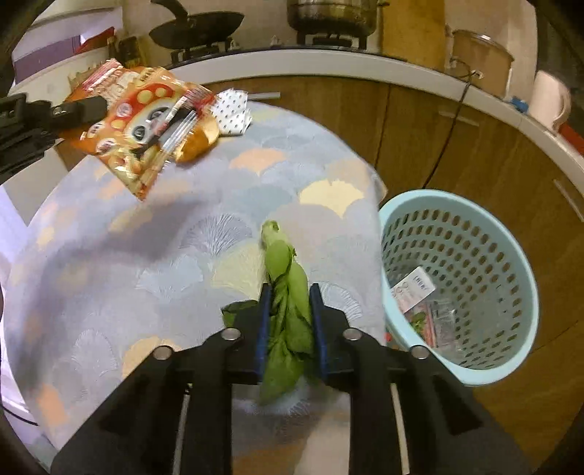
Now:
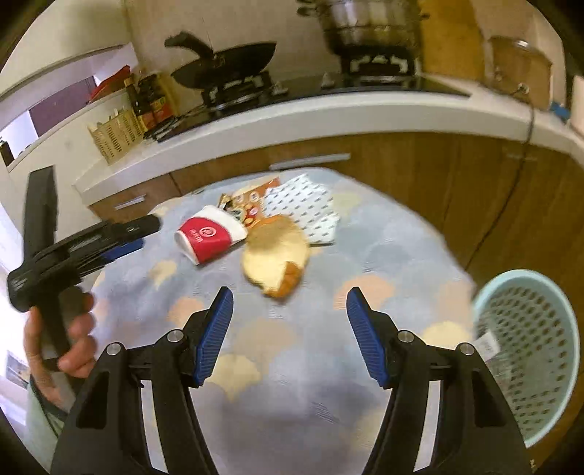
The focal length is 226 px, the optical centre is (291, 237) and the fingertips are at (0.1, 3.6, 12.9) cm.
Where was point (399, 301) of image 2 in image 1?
[290, 163]
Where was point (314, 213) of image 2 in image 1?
[229, 111]
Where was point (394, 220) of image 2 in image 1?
[302, 125]
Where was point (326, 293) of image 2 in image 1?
[226, 159]
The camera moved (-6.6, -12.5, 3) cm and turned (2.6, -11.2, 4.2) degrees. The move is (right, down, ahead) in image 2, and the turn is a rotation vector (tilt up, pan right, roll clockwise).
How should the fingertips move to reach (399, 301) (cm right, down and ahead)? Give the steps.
In image 1: (290, 163)
Lens distortion: too large to triangulate
Estimated depth ≈ 18.7 cm
Right of the camera ≈ 10.1 cm
Down from the camera ≈ 5.9 cm
Offset = (right, down, depth) - fingertips = (10.1, 5.9, 18.7) - (0.1, 3.6, 12.9) = (10.0, 2.3, 5.8) cm
Is that point where the fingertips would close? no
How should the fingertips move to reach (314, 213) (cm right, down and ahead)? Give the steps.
In image 1: (229, 111)
Lens distortion: too large to triangulate
Estimated depth ≈ 24.5 cm
Right of the camera = (x - centre x) × depth / focal length = (314 - 291) × 24.5 / 226 = 2.5 cm
Down from the camera = (y - centre y) × depth / focal length = (213 - 237) × 24.5 / 226 = -2.6 cm
Offset = (right, down, depth) - fingertips = (2.5, -2.6, 24.5) - (0.1, 3.6, 12.9) = (2.4, -6.2, 11.6) cm
Is that point where the fingertips would close? no
